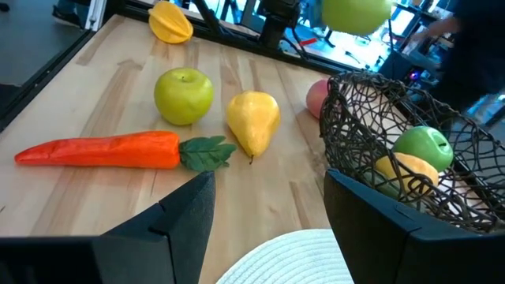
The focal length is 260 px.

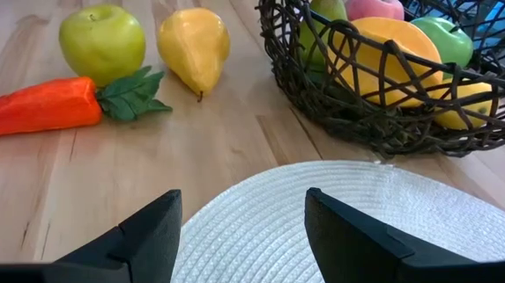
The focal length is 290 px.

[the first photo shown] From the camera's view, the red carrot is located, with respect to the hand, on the left.
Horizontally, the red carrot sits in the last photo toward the left.
